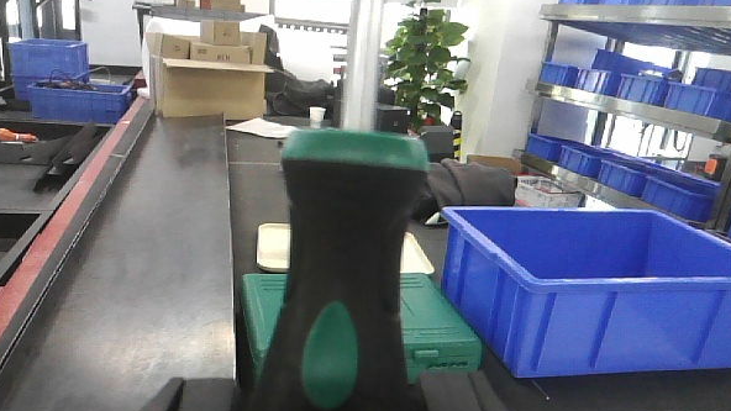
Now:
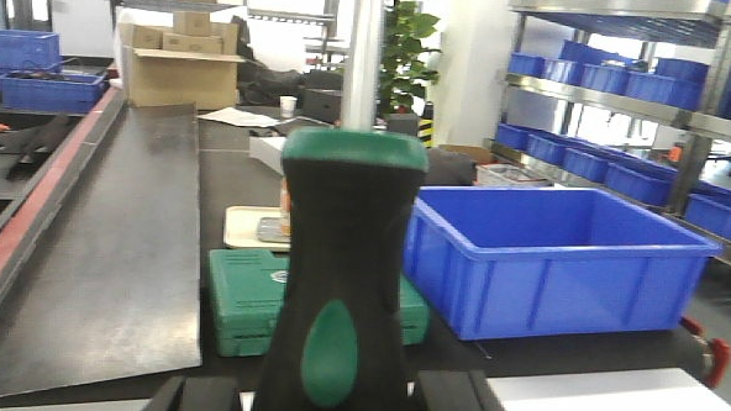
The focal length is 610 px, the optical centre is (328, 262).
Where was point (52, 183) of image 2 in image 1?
[80, 196]
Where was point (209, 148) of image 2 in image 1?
[238, 161]
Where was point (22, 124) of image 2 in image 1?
[50, 134]
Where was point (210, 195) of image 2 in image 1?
[241, 211]
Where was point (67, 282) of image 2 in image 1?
[95, 306]
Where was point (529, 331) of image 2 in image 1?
[591, 369]
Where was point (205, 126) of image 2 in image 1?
[234, 138]
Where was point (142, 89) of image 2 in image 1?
[170, 99]
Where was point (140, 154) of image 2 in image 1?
[169, 167]
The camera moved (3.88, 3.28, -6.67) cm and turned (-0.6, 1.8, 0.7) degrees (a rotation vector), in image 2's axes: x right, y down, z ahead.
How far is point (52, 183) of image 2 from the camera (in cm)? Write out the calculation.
Match in image 1: (80, 196)
Lens distortion: small
Without the rotation = (80, 196) rotated by (0.6, -1.8, -0.7) degrees = (56, 192)
Shift in y = 192 - 183 = 9 px, too small to triangulate
Estimated depth ~ 159.9 cm
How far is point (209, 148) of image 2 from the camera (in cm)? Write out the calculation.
Match in image 1: (238, 161)
Lens distortion: small
Without the rotation = (238, 161) rotated by (0.6, -1.8, -0.7) degrees = (217, 155)
Shift in x = 217 - 209 = 8 px, too small to triangulate
Estimated depth ~ 208.0 cm
